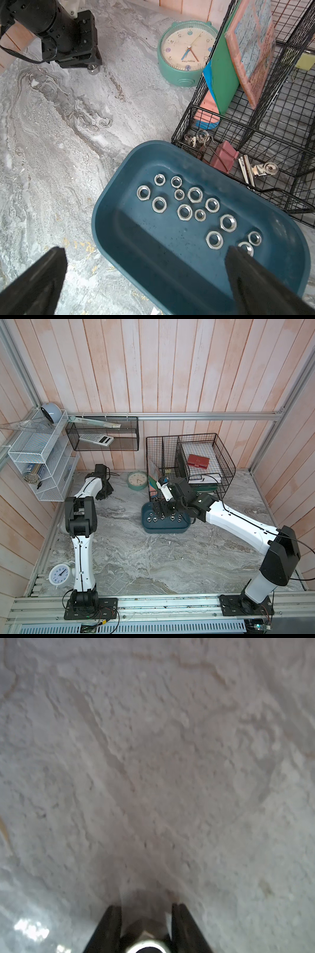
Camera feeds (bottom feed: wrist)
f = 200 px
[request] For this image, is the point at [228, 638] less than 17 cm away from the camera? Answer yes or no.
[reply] yes
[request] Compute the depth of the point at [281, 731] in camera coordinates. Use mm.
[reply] 102 mm
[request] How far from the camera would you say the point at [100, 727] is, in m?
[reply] 0.088 m
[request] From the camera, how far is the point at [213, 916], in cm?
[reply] 10.2 cm
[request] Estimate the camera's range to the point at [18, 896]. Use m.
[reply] 0.086 m
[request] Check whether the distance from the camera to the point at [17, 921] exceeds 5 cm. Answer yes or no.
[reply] yes
